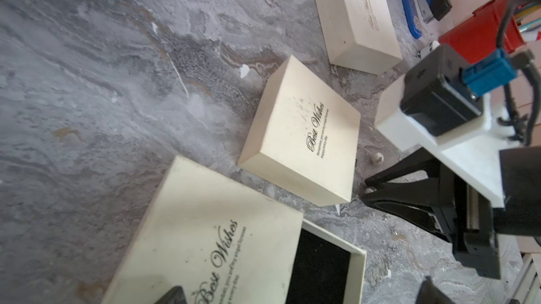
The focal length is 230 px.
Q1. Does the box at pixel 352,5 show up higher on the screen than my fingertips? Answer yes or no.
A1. Yes.

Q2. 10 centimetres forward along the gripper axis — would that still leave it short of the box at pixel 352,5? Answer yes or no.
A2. Yes.

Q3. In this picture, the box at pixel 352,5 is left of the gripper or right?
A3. Right.

